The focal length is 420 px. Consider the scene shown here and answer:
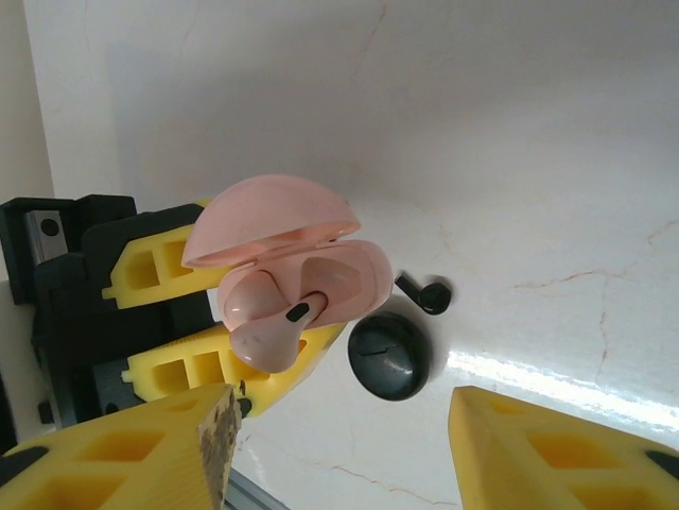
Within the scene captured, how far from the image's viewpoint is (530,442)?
0.221 feet

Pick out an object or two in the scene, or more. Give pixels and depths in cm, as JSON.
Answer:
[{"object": "black earbud", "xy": [424, 294], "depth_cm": 21.3}]

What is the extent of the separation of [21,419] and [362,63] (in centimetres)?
21.1

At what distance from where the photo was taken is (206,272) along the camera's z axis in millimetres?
119

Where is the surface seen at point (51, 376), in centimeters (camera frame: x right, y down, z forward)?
(-8.7, 3.8, 12.6)

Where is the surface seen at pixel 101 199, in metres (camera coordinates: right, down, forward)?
(-0.087, -0.020, 0.153)

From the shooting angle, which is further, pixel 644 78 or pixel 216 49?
pixel 216 49

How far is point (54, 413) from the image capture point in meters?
0.129

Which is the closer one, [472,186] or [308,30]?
[472,186]

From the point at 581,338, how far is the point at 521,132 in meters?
0.091

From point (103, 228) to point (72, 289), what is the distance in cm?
2.1

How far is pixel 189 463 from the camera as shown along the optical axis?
0.067 metres

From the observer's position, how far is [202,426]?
7.2cm

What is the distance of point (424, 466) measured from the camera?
0.790 ft

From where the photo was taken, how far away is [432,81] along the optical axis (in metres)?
0.198

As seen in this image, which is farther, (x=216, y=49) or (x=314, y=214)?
(x=216, y=49)

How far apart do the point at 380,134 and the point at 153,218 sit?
138 millimetres

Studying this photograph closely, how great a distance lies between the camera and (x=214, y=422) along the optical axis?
7.9 cm
